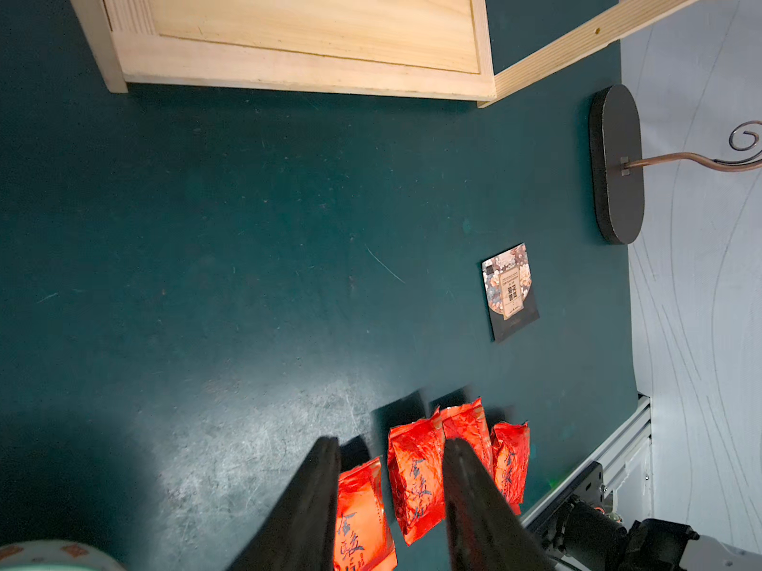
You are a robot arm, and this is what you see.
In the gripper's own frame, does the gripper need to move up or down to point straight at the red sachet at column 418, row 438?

down

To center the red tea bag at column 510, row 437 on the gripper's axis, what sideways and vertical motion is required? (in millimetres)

right: 123mm / down: 203mm

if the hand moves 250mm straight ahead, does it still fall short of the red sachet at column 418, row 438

no

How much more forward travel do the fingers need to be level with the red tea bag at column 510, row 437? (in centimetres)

~16.6cm

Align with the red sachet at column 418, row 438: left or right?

right

